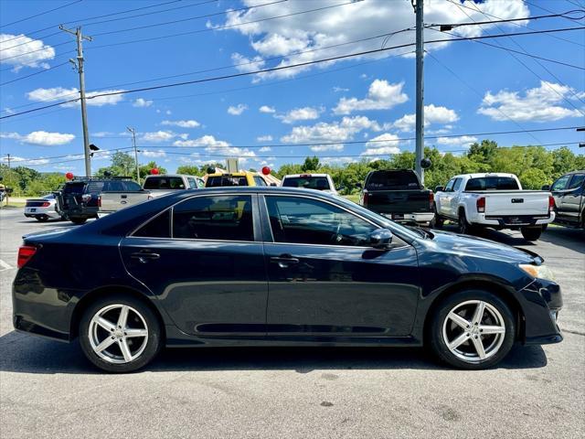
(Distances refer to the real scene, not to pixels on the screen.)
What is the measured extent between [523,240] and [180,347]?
35.1 ft

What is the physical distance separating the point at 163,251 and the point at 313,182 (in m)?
9.12

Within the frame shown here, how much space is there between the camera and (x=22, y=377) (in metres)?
3.33

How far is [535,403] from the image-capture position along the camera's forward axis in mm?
2824

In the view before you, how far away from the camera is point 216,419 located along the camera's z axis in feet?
8.76

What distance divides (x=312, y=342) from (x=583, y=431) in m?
1.88

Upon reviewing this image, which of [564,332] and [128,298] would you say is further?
[564,332]

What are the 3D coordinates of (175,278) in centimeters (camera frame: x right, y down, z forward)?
(-96, 49, 328)

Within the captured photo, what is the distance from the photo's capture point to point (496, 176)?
463 inches

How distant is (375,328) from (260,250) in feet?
3.81

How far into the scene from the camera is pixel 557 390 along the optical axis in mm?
3014

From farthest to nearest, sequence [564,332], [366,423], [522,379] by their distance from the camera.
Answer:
1. [564,332]
2. [522,379]
3. [366,423]

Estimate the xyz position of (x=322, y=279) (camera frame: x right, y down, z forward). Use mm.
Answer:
(243, 489, 3234)

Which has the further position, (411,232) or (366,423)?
(411,232)

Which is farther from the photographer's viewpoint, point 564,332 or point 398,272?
point 564,332

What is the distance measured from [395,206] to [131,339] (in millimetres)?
7962

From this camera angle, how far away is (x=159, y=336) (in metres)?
3.36

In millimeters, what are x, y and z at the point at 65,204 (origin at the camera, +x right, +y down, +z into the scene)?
(-8951, -594, 15602)

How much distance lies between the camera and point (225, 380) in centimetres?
322

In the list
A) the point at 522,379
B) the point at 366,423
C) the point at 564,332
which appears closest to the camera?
the point at 366,423

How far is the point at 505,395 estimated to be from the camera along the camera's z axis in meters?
2.95

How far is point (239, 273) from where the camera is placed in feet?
10.7

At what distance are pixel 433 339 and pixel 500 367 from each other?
675 millimetres
